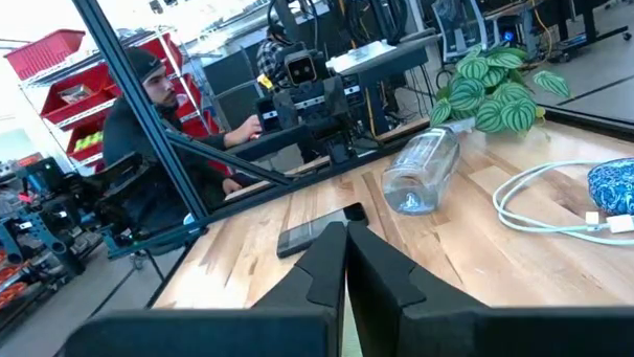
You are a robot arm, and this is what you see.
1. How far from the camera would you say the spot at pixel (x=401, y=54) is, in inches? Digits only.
42.5
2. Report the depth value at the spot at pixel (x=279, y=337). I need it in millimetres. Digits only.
33
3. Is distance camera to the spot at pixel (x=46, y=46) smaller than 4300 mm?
Yes.
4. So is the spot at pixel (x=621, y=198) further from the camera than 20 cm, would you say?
Yes.
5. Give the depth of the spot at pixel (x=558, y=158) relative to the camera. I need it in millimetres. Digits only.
473
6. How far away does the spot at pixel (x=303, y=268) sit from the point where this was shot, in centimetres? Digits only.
7.0
